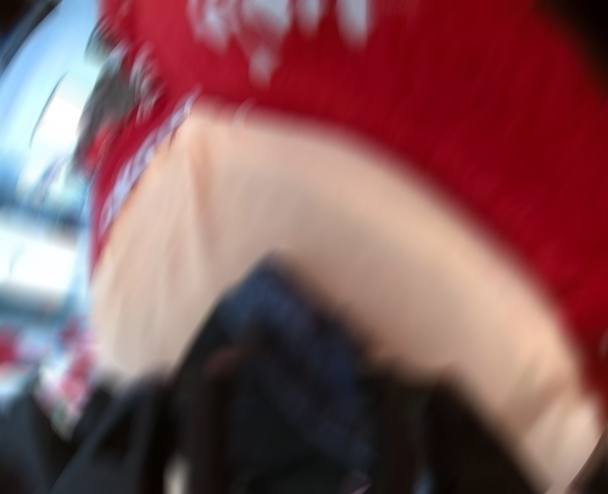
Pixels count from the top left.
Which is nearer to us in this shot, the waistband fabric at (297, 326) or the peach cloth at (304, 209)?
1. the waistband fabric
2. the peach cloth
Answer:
1
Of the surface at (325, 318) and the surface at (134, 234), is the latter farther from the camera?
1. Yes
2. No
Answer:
1
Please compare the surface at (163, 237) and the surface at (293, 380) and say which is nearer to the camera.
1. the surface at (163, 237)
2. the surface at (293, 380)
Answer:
2
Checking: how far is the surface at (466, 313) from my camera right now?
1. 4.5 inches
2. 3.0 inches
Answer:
1
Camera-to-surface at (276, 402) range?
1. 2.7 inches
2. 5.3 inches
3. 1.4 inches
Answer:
2
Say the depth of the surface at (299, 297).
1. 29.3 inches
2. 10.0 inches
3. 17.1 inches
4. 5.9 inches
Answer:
4
